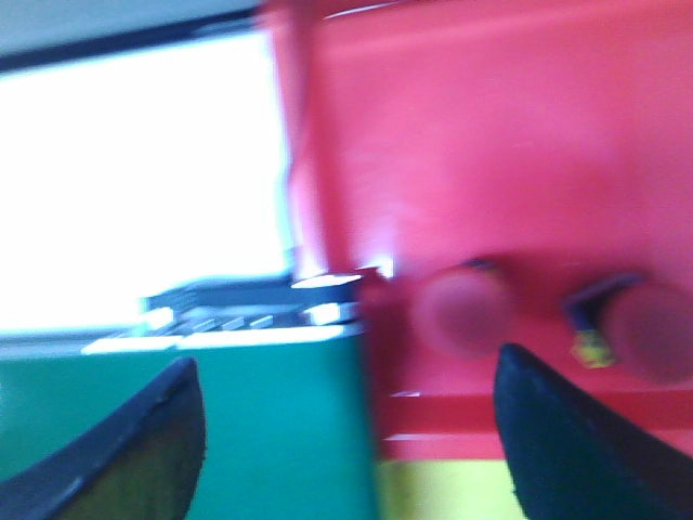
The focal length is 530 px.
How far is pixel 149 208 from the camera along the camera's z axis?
31.8 centimetres

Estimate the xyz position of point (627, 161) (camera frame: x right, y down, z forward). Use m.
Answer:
(0.141, -0.042, 0.267)

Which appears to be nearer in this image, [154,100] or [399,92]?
[399,92]

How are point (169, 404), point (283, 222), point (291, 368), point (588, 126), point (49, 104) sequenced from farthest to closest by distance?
1. point (49, 104)
2. point (283, 222)
3. point (588, 126)
4. point (291, 368)
5. point (169, 404)

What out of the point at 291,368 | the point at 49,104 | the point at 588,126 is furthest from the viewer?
the point at 49,104

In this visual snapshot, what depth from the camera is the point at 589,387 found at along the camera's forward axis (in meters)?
0.272

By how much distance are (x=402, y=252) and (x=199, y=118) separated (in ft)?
0.464

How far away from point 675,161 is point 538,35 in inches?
3.61

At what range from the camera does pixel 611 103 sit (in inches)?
10.55

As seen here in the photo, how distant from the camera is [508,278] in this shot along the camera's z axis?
278 mm

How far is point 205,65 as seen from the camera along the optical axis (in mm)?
311

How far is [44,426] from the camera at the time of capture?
0.252 metres

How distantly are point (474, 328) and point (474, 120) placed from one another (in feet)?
0.403

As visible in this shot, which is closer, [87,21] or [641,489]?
[641,489]

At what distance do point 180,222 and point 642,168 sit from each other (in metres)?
0.250

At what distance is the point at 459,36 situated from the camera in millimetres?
281

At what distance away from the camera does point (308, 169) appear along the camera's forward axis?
26.9 cm

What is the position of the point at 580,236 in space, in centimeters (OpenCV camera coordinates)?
(12.0, -0.5, 27.1)

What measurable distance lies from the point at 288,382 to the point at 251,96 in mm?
166

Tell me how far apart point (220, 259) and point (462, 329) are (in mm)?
158

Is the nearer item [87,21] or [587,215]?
[587,215]

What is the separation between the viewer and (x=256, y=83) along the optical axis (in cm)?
30.5

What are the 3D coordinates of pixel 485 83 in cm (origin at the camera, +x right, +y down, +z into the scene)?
(7.4, -8.5, 27.9)
